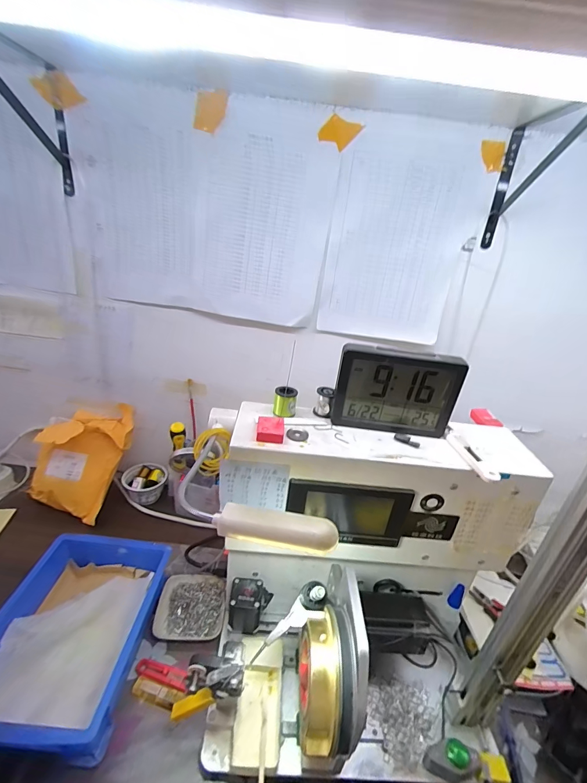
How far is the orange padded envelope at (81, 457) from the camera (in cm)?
69.7
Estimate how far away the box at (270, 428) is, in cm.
39.9
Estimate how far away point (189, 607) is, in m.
0.545
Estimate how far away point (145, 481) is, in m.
0.713
